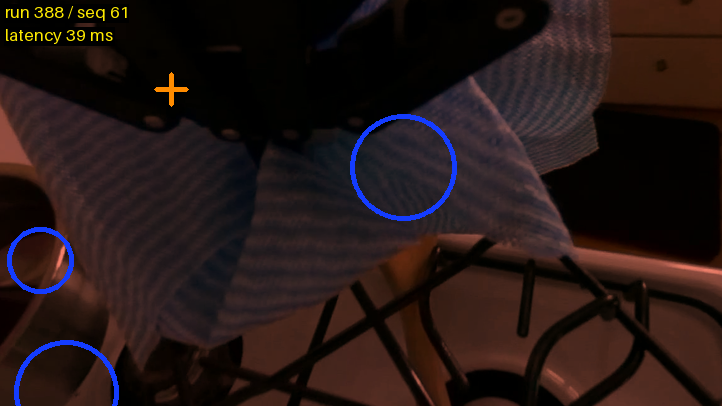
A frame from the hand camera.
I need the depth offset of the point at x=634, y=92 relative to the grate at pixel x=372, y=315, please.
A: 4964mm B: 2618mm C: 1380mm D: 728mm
C

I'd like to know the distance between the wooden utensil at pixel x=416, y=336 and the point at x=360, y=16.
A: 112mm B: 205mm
B

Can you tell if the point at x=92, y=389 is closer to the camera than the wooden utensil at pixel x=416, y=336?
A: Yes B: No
B

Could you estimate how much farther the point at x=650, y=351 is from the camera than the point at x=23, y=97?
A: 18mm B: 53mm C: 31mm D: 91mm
D

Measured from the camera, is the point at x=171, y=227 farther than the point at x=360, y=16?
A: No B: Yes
B

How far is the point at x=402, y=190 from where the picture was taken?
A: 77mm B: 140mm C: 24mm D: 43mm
B

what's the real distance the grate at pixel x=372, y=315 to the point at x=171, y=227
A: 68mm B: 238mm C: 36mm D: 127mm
D

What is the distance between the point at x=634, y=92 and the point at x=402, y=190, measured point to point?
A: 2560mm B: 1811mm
B

